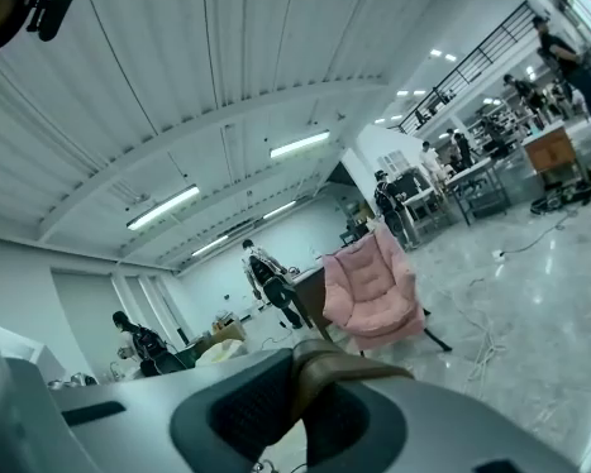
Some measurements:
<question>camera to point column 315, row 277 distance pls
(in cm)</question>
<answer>Roughly 181.7 cm</answer>
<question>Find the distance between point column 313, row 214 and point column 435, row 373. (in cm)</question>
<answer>Roughly 435.6 cm</answer>
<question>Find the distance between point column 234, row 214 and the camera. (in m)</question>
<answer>Roughly 4.653 m</answer>
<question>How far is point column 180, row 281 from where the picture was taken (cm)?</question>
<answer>Roughly 430.0 cm</answer>
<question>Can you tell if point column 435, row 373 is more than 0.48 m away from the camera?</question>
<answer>Yes</answer>
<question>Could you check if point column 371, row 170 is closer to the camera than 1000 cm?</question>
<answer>Yes</answer>
